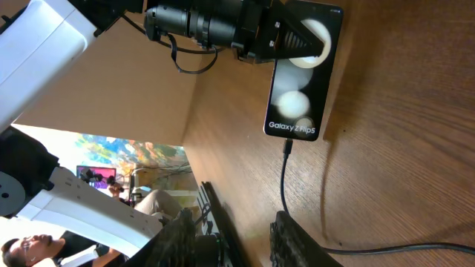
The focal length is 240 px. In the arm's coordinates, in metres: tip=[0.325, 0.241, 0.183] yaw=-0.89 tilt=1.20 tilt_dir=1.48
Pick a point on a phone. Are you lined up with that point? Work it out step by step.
Phone: pixel (302, 74)
Spot straight below the gripper: (462, 213)
Error right in the picture: about -0.105 m
Error up in the picture: about 0.158 m
Picture right, in the arm's axes = (cos(yaw), sin(yaw)) = (cos(-0.89), sin(-0.89)) = (0.629, -0.777)
Picture up, in the arm's axes = (-sin(yaw), cos(yaw)) = (0.777, 0.629)
Move = error right * picture right + error up * picture up = -0.105 * (0.629, -0.777) + 0.158 * (0.777, 0.629) = (0.057, 0.181) m
Goal = tip + move = (0.325, 0.241) + (0.057, 0.181) = (0.382, 0.422) m
Distance to move = sqrt(0.057^2 + 0.181^2) = 0.190 m
Lined up (within 0.02 m)? 0.190 >= 0.02, so no
